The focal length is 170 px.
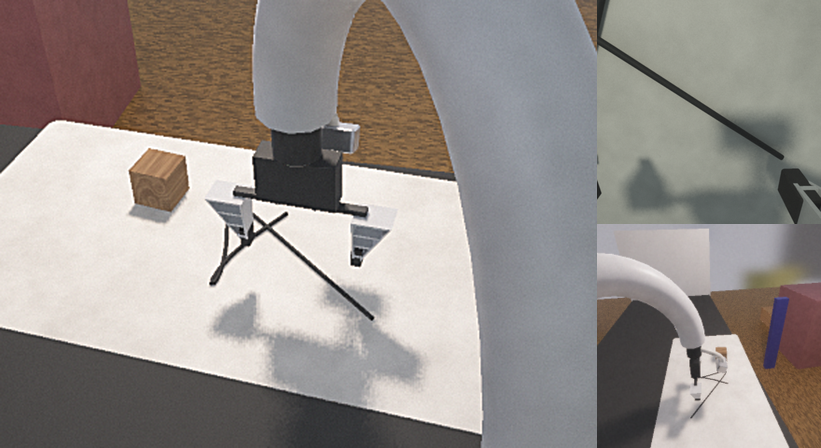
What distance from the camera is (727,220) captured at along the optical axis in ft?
0.57

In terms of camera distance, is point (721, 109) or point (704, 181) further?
point (704, 181)

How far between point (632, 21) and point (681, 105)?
0.06 meters

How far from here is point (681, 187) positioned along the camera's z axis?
0.15 m

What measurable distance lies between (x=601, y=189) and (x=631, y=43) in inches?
5.20

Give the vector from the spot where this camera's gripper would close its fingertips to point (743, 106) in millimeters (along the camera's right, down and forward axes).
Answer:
(38, -42, 39)

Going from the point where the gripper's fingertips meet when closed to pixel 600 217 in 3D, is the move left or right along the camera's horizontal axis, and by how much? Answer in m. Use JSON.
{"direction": "left", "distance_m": 0.097}

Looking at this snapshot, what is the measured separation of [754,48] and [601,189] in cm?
17.8

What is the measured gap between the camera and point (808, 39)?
114 millimetres

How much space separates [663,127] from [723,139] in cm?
5.0

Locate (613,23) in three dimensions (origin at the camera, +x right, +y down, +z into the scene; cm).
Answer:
(-6.1, -5.6, 10.5)

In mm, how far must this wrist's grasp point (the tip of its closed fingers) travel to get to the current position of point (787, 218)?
149

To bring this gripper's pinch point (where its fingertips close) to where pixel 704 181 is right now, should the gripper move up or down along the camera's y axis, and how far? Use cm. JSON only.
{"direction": "down", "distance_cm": 2.7}

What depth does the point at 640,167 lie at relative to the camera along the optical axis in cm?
14.5

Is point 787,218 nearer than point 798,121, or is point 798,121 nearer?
point 798,121

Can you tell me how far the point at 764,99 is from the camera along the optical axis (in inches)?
5.03

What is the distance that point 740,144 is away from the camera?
0.14m

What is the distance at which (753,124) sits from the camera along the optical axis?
135mm

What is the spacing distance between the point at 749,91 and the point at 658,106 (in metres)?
0.07

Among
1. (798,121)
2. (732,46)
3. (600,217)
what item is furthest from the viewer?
(600,217)

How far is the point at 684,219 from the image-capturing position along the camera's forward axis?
0.17 metres

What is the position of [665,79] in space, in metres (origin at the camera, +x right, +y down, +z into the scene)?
(-0.030, -0.023, 0.117)

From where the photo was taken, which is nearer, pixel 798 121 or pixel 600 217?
pixel 798 121

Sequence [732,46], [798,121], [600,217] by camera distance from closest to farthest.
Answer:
1. [732,46]
2. [798,121]
3. [600,217]

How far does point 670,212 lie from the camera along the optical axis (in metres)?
0.17

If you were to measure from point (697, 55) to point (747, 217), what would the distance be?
168 mm

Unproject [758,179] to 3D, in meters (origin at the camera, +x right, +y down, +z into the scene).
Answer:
(0.047, 0.064, 0.156)
